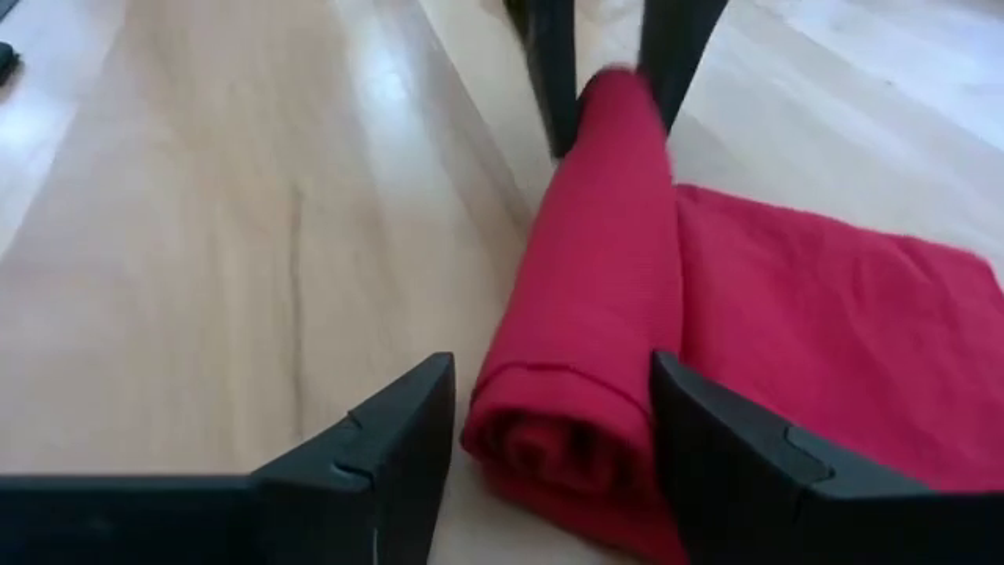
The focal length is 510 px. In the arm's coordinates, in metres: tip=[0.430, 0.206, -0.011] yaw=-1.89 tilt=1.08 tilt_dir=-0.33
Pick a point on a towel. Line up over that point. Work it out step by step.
Towel: pixel (589, 339)
Going straight down, the gripper lands at: (553, 369)
Offset right in the picture: about 0.004 m
Offset up in the picture: about -0.004 m
Picture right, in the arm's axes = (cos(yaw), sin(yaw)) = (cos(-1.89), sin(-1.89)) = (-0.314, -0.949)
Picture up, in the arm's axes = (-sin(yaw), cos(yaw)) = (0.949, -0.314)
Move = offset right * picture right + offset up * picture up = 0.004 * (-0.314, -0.949) + (-0.004) * (0.949, -0.314) = (-0.005, -0.003) m
Target = tip + move = (0.430, 0.206) + (-0.005, -0.003) = (0.425, 0.203) m
Distance to move = sqrt((-0.005)^2 + (-0.003)^2) = 0.006 m
Already lined up (within 0.02 m)? 0.006 < 0.02, so yes
